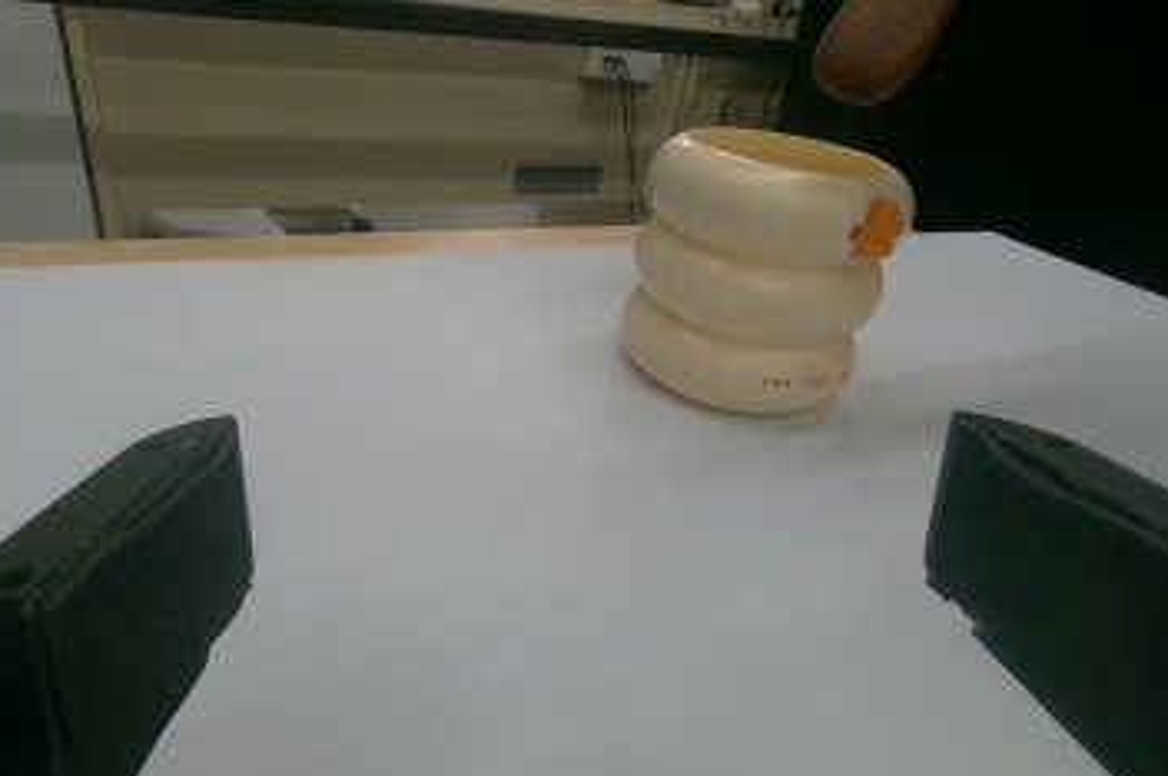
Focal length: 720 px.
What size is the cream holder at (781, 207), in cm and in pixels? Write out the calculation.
Real size ~ 9.7 cm
Edge pixels: (634, 244), (877, 298)
Size in the image = sqrt((877 - 634)**2 + (298 - 244)**2) = 249 px
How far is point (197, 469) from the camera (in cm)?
7.7
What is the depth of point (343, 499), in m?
0.228
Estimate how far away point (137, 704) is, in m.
0.066
